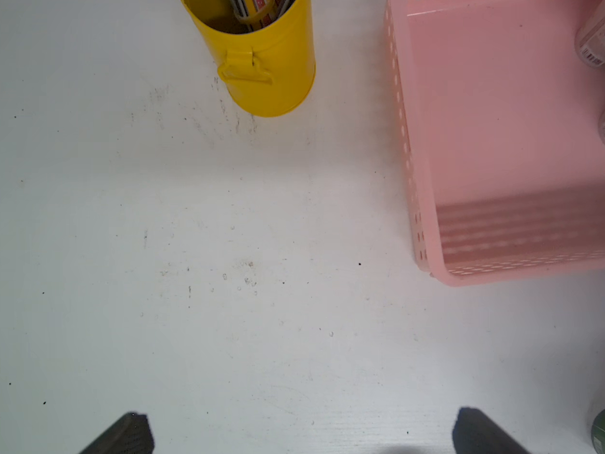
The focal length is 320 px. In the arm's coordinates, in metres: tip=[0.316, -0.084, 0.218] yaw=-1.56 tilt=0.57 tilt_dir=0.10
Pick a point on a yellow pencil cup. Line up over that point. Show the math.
Yellow pencil cup: pixel (265, 60)
Spot straight below the gripper: (316, 324)
Offset right in the picture ≈ -0.033 m
Offset up in the picture ≈ 0.184 m
Picture right, in the arm's axes = (cos(yaw), sin(yaw)) = (cos(-1.56), sin(-1.56)) = (0.011, -1.000)
Picture up, in the arm's axes = (-sin(yaw), cos(yaw)) = (1.000, 0.011)
Move = offset right × picture right + offset up × picture up = -0.033 × (0.011, -1.000) + 0.184 × (1.000, 0.011) = (0.184, 0.035) m
Goal = tip + move = (0.316, -0.084) + (0.184, 0.035) = (0.500, -0.049) m
Distance to move = √(0.184² + 0.035²) = 0.187 m
Lined up to begin with (within 0.02 m)? 0.187 ≥ 0.02, so no
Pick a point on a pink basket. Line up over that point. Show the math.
Pink basket: pixel (528, 203)
Spot straight below the gripper: (316, 324)
Offset right in the picture ≈ 0.195 m
Offset up in the picture ≈ 0.103 m
Picture right, in the arm's axes = (cos(yaw), sin(yaw)) = (cos(-1.56), sin(-1.56)) = (0.011, -1.000)
Picture up, in the arm's axes = (-sin(yaw), cos(yaw)) = (1.000, 0.011)
Move = offset right × picture right + offset up × picture up = 0.195 × (0.011, -1.000) + 0.103 × (1.000, 0.011) = (0.105, -0.194) m
Goal = tip + move = (0.316, -0.084) + (0.105, -0.194) = (0.421, -0.278) m
Distance to move = √(0.105² + (-0.194)²) = 0.221 m
Lined up to begin with (within 0.02 m)? 0.221 ≥ 0.02, so no
